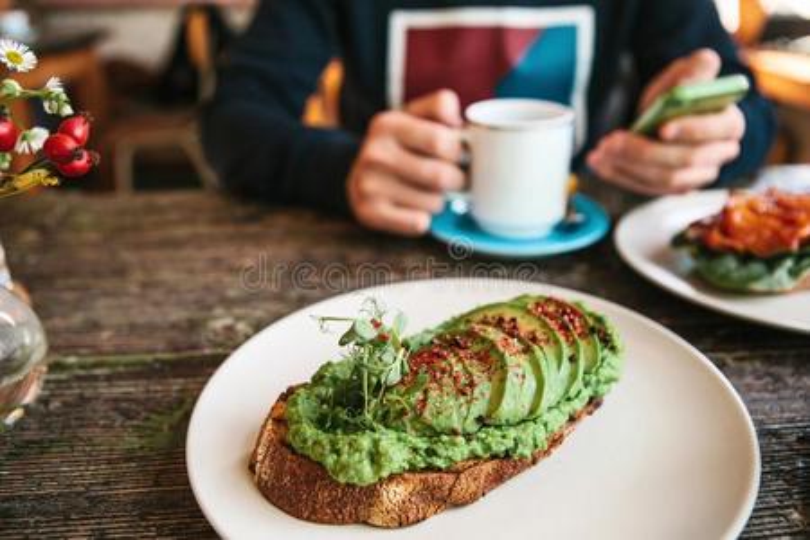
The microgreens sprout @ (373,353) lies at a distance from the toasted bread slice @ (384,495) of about 6.6 centimetres.
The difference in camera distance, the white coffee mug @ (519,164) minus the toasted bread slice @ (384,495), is 24.9 centimetres.
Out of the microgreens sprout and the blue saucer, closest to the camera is the microgreens sprout.
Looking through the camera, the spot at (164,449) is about 58.8 centimetres away.
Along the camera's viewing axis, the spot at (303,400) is 54.6 centimetres out.
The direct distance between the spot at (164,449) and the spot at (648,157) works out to 42.2 centimetres.
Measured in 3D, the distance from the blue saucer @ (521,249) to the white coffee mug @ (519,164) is 5.7 centimetres.
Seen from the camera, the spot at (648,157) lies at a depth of 82.6 centimetres.
